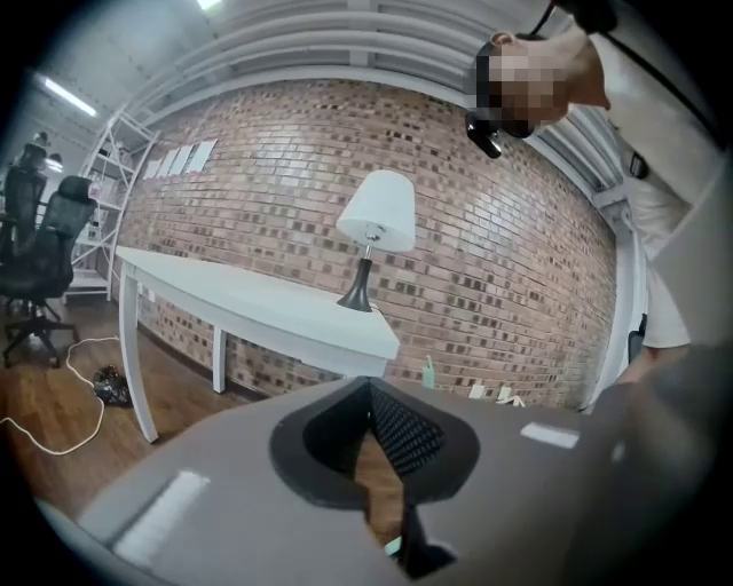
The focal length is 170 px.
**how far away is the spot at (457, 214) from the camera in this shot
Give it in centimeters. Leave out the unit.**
83.4

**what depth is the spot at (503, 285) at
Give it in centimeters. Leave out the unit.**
84.9

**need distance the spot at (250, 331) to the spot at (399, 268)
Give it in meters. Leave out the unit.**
0.708

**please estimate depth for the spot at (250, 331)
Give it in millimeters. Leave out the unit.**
236

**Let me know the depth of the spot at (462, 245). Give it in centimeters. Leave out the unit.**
83.7

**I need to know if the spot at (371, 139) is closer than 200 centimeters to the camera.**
Yes.

